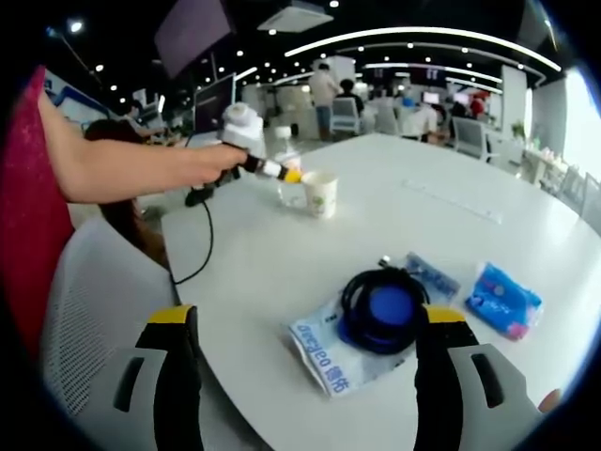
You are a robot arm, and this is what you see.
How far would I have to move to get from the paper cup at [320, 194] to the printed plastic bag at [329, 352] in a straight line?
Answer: 27 cm
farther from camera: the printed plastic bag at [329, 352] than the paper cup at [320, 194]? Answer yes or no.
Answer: no
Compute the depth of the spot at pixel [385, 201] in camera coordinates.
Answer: 44 cm
